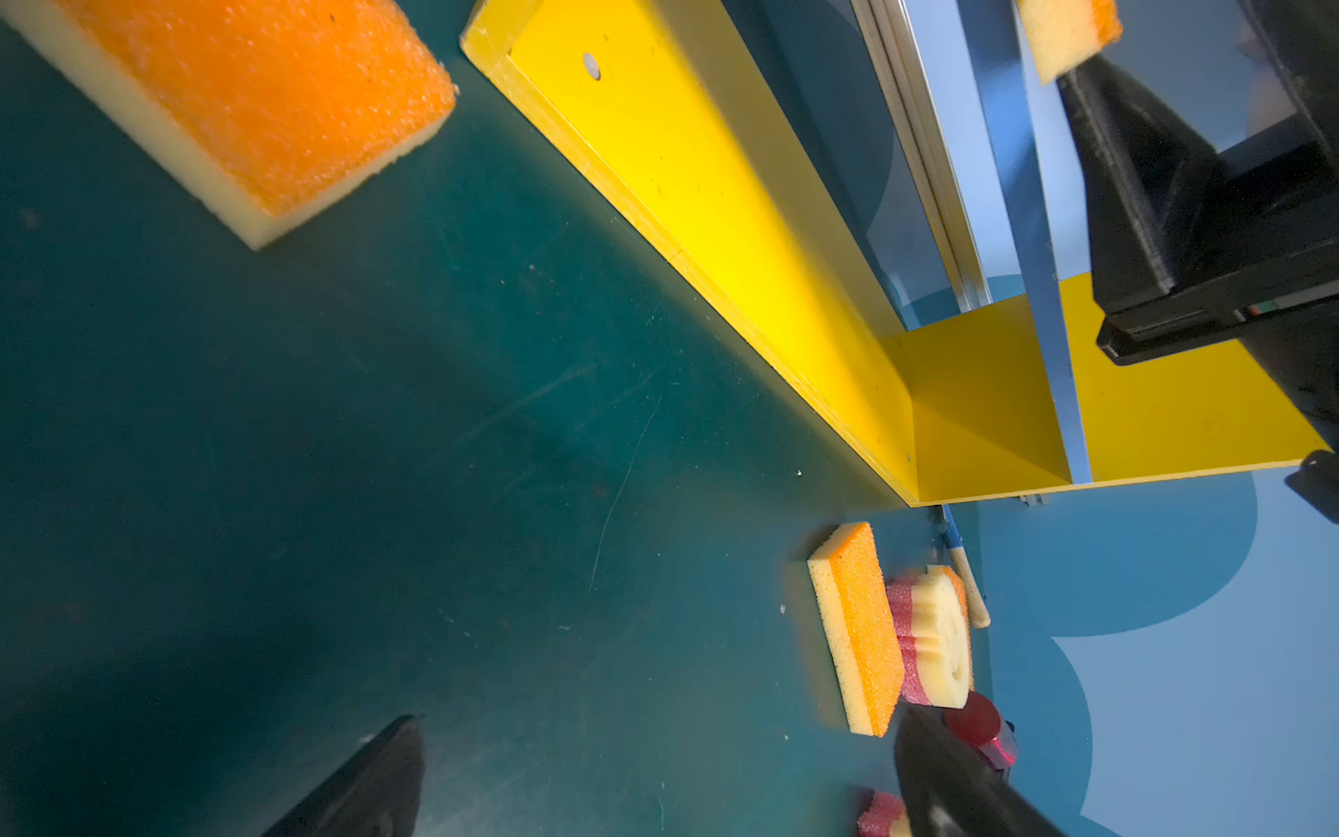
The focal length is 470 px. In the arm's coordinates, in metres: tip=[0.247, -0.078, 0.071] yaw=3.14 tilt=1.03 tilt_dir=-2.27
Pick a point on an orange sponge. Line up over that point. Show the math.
Orange sponge: at (844, 570)
Where the gripper would land: (486, 695)
Error right in the picture ≈ 0.227 m
Error up in the picture ≈ 0.039 m
Picture right, in the arm's axes = (cos(yaw), sin(yaw)) = (cos(3.14), sin(3.14)) = (-1.000, 0.002)
Picture up, in the arm's axes = (-sin(yaw), cos(yaw)) = (-0.002, -1.000)
Move = error right × picture right + error up × picture up = 0.227 × (-1.000, 0.002) + 0.039 × (-0.002, -1.000) = (-0.227, -0.039) m
Goal = tip + move = (0.247, -0.078) + (-0.227, -0.039) = (0.020, -0.117) m
Length of the move = √((-0.227)² + (-0.039)²) = 0.230 m
Already lined up (within 0.02 m)? 0.230 ≥ 0.02, so no
